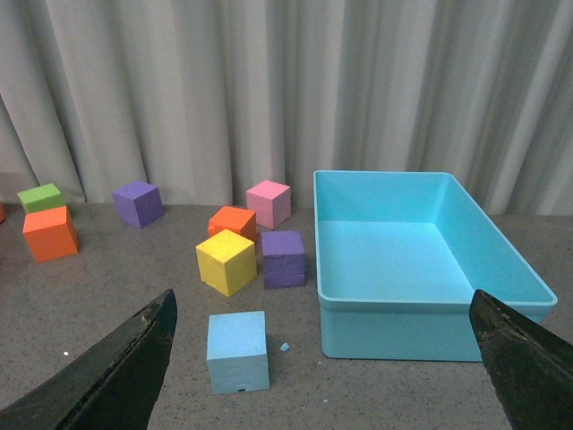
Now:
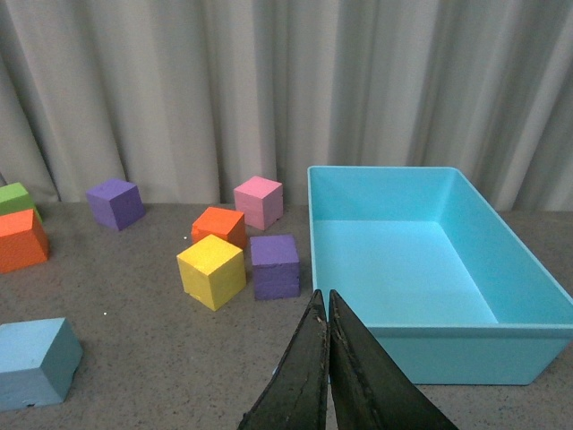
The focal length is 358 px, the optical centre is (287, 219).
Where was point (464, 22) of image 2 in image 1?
[456, 42]
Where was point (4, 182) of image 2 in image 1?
[38, 183]
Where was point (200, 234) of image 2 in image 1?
[216, 229]
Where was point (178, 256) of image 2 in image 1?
[197, 247]
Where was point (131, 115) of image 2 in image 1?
[154, 123]
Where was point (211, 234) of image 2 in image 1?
[226, 229]
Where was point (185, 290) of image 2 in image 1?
[202, 279]
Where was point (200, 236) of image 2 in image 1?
[216, 230]
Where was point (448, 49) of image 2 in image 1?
[443, 65]
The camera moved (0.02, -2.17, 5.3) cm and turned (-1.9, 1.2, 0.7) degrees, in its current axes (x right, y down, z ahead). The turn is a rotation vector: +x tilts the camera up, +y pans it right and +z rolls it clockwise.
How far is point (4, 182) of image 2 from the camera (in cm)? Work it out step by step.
Same point in image 1: (38, 183)
Lens distortion: small
Without the rotation = (38, 183) rotated by (1.9, -1.2, -0.7) degrees = (25, 173)
Parallax in x = 25 − 4 = 21 px
Pixels from centre = 25 − 287 = -262 px
Depth = (focal length × move right − pixels from centre × move ahead) ÷ parallax = (358 × 0.02 − (-262) × 5.3) ÷ 21 = (7.16 − (-1388.6)) ÷ 21 = 1395.76 ÷ 21 = 66.5 cm
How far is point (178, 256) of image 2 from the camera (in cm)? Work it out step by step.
Same point in image 1: (197, 247)
Lens distortion: small
Without the rotation = (197, 247) rotated by (1.9, -1.2, -0.7) degrees = (189, 236)
Parallax in y = 236 − 256 = -20 px
Pixels from centre = 236 − 219 = 17 px
Depth = (focal length × move down − pixels from centre × move ahead) ÷ parallax = (358 × (-2.17) − 17 × 5.3) ÷ (-20) = (-776.86 − 90.1) ÷ (-20) = -866.96 ÷ (-20) = 43.3 cm
